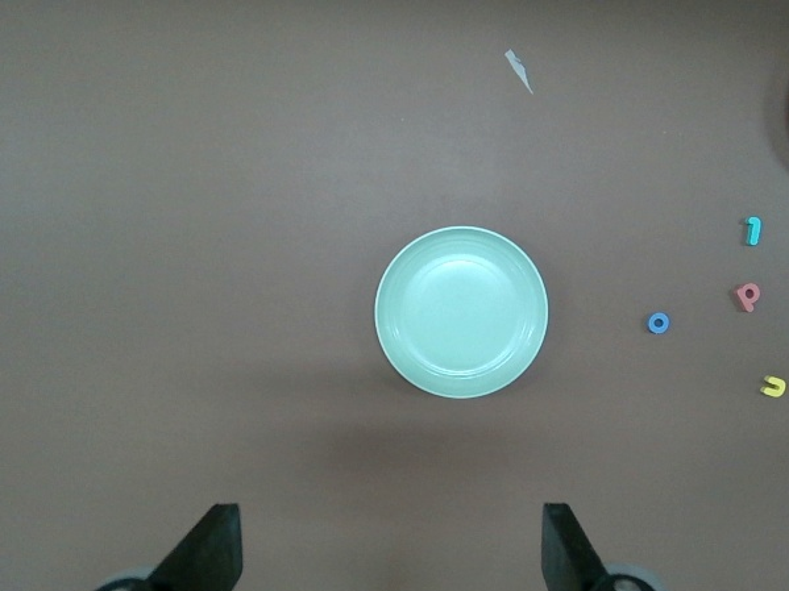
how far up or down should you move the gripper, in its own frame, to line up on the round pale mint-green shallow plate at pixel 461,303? 45 millimeters up
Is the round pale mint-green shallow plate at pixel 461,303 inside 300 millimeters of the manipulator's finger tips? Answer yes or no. No
